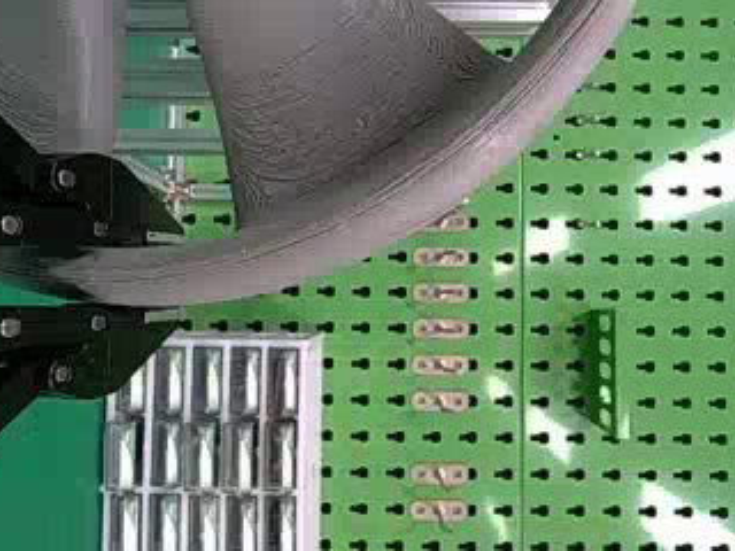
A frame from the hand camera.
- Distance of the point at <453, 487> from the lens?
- 0.674m
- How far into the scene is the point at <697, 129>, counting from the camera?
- 0.687m
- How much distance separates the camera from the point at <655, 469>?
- 0.666m
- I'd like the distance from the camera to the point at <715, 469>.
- 0.664m
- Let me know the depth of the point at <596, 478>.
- 0.669m
